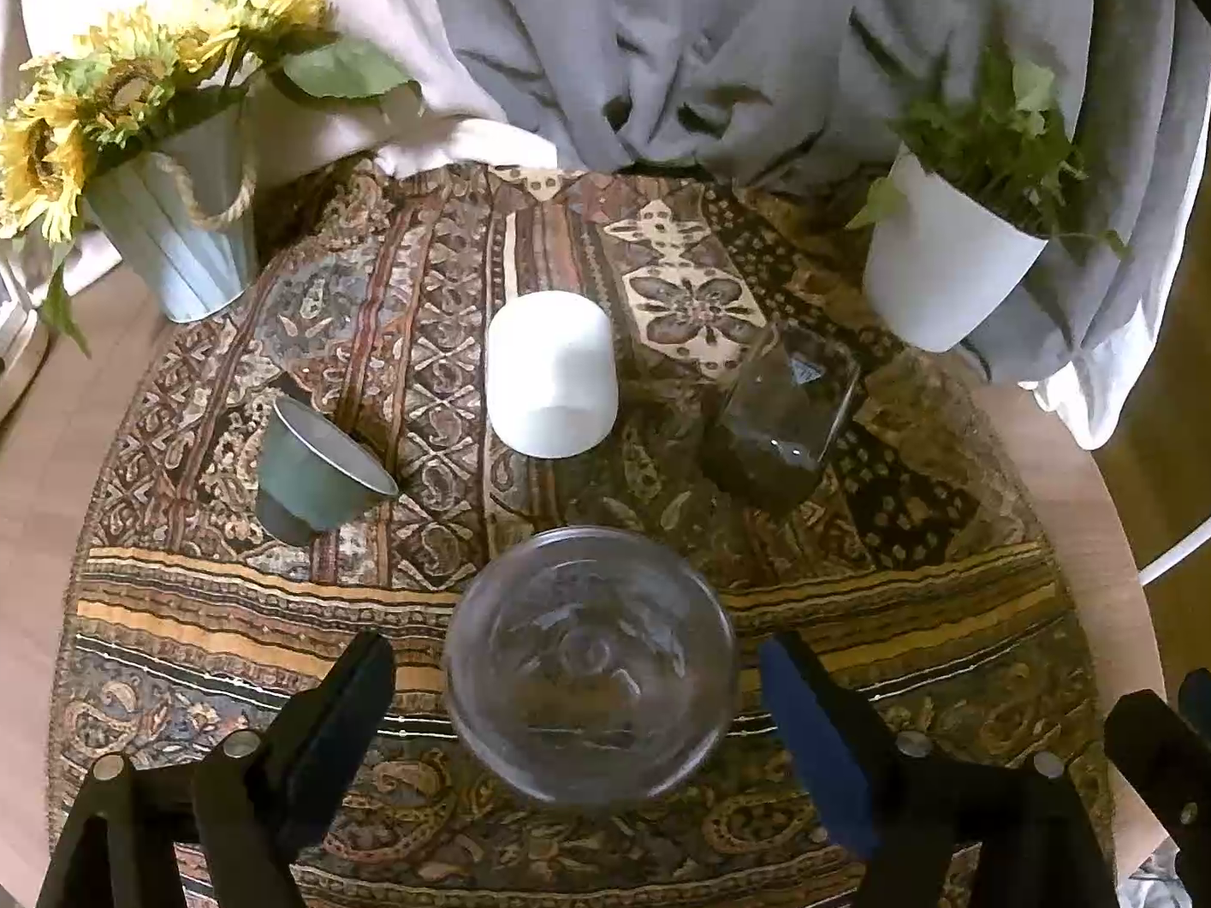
Which is closer to where the photo was taken from, the patterned cloth or the white potted plant at pixel <975, 194>?
patterned cloth
What's the grasp width for the white cup in mm?
63
Depth reading at the white cup in mm?
241
If I'm looking through this camera, how far away is the white plant pot at pixel <946, 259> in mm?
288
Now find how far the white plant pot at pixel <946, 259> is from the patterned cloth at pixel <461, 905>. Use mm.
484
